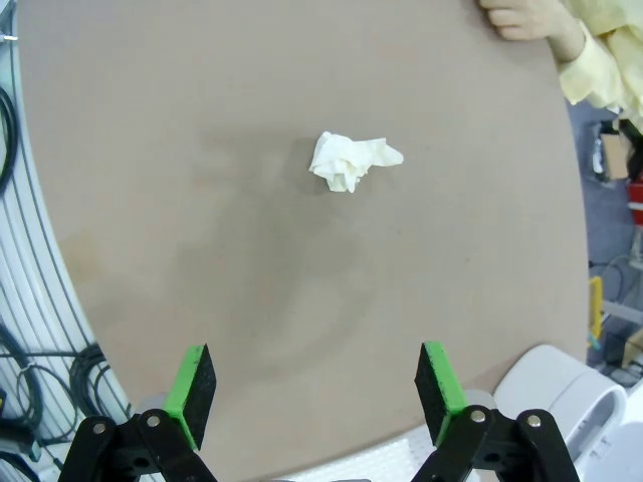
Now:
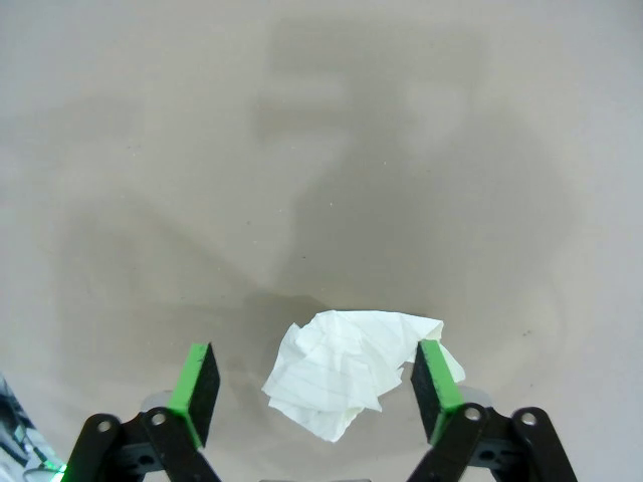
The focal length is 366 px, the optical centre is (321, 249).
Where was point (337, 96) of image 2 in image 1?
[321, 55]
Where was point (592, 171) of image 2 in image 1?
[431, 72]
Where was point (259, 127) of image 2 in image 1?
[292, 68]
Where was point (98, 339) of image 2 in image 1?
[196, 199]
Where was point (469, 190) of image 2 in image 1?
[379, 85]
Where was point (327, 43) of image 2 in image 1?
[315, 36]
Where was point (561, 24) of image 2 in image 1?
[403, 18]
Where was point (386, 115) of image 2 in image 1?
[341, 60]
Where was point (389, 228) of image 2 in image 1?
[351, 103]
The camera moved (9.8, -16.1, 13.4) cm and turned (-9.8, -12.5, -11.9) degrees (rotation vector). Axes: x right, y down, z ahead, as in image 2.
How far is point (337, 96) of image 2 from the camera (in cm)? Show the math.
Match in image 1: (321, 55)
Lens distortion: too large to triangulate
Depth ≈ 12.3 cm
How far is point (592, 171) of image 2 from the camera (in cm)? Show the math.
Match in image 1: (431, 72)
Lens distortion: too large to triangulate
Depth ≈ 12.3 cm
